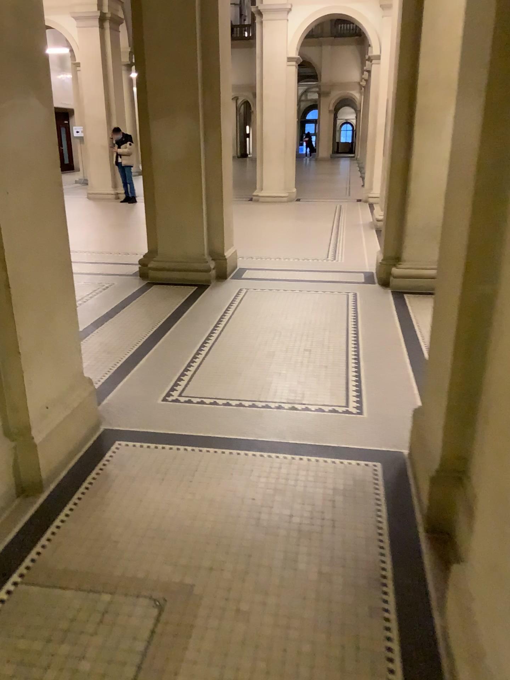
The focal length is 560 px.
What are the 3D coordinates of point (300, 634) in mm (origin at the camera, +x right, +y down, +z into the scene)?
(147, 961, 1792)

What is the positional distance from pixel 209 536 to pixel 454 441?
3.35 ft

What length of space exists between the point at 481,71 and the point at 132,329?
3.38 metres

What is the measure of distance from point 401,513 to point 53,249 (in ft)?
6.23

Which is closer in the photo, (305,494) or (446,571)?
(446,571)

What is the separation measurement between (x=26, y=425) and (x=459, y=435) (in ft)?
5.86

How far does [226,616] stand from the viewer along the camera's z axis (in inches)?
73.3

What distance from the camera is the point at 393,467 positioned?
2.70m

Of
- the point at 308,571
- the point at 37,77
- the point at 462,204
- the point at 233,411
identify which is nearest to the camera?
the point at 462,204

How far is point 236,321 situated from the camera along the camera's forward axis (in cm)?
478

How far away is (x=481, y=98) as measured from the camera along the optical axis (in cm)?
180

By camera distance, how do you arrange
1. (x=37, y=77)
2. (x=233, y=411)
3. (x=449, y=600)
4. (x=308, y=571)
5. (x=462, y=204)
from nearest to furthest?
1. (x=449, y=600)
2. (x=462, y=204)
3. (x=308, y=571)
4. (x=37, y=77)
5. (x=233, y=411)

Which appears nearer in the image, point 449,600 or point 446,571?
point 449,600

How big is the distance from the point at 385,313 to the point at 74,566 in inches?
140

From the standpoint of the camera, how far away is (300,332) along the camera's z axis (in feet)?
14.9

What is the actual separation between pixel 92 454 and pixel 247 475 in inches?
31.5

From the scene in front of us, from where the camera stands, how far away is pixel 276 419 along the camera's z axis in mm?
3184

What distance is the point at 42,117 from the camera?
2.34 meters

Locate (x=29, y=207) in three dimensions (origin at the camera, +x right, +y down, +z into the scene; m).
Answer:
(-0.93, -0.52, 2.32)

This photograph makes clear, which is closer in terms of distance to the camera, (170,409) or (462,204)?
(462,204)

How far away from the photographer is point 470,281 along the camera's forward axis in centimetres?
198

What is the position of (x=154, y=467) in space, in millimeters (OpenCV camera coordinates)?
(-483, 652, 2725)

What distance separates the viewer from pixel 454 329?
80.8 inches
